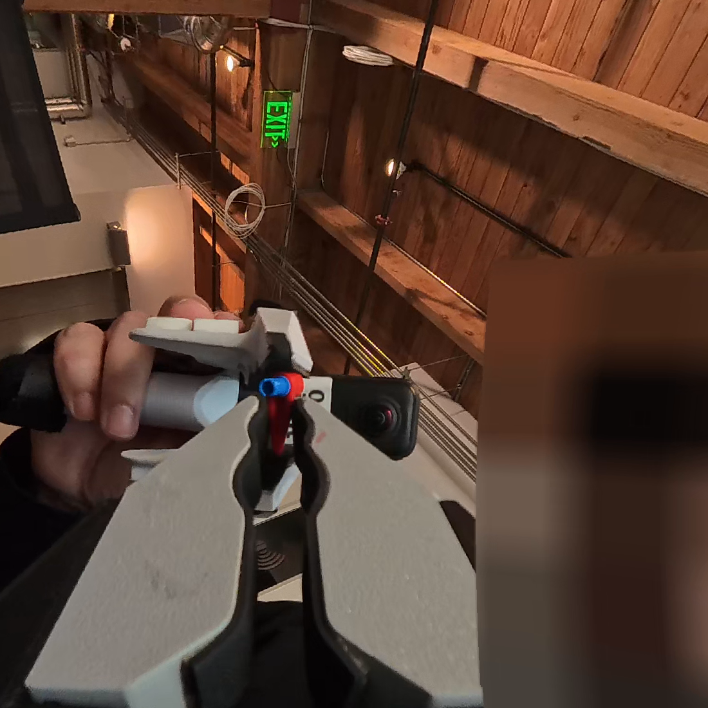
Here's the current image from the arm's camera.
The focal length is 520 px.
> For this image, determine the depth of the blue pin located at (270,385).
5.2 in
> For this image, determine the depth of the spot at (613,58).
109.6 in
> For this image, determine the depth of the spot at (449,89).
138.9 in
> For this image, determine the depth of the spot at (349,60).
166.1 in
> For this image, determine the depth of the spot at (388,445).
11.0 in
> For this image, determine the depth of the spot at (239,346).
6.9 in
